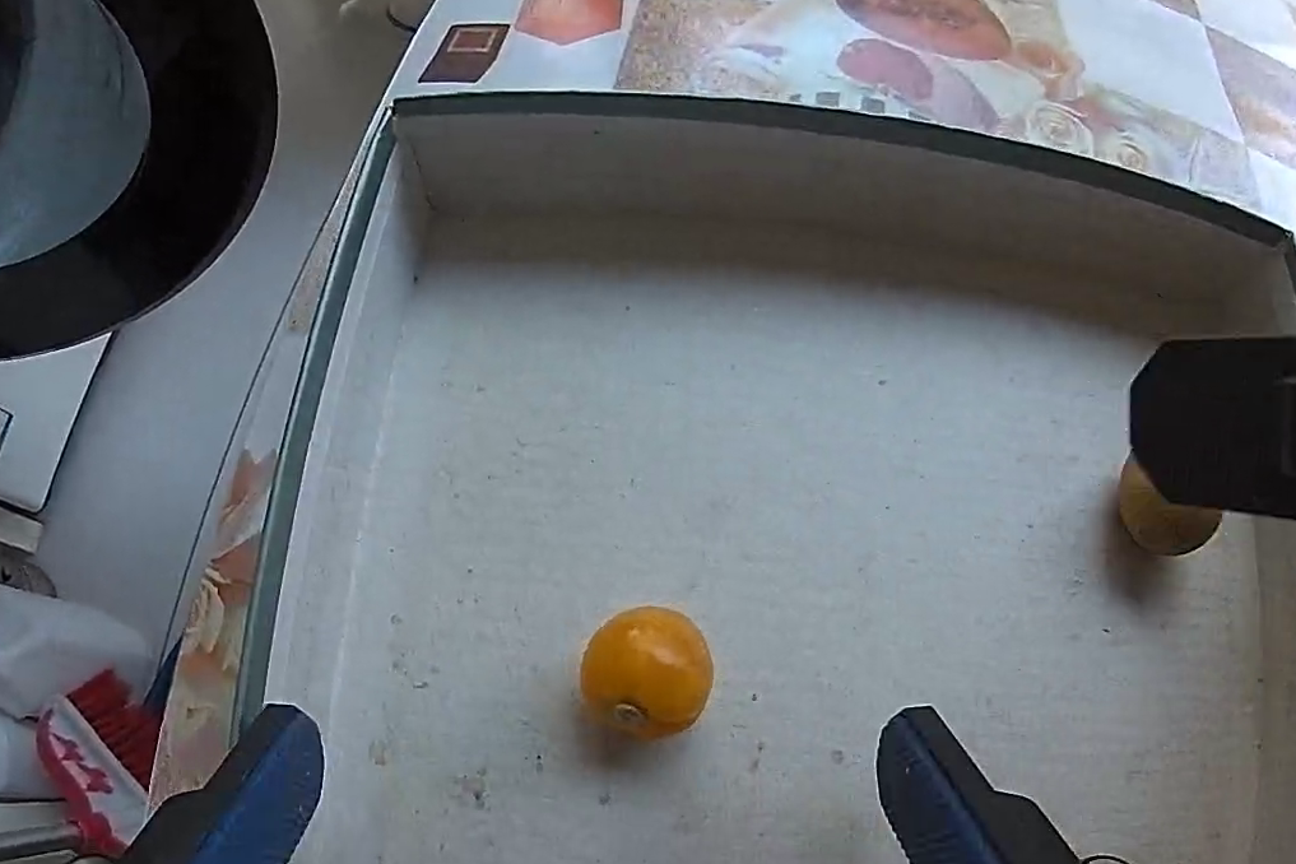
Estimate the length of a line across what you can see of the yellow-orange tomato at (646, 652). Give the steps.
Real span ≈ 2.1 cm
Opposite edges: (646, 605), (646, 739)
Span in the image = 739 - 605 = 134 px
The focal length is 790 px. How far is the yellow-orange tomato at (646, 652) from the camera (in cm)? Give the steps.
Depth = focal length * real span / span in the image = 790 * 2.1 / 134 = 12.4 cm
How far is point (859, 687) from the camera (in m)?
0.126
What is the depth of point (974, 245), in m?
0.150
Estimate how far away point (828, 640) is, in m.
0.129
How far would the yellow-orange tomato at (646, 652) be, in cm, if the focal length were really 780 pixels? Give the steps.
Depth = focal length * real span / span in the image = 780 * 2.1 / 134 = 12.2 cm
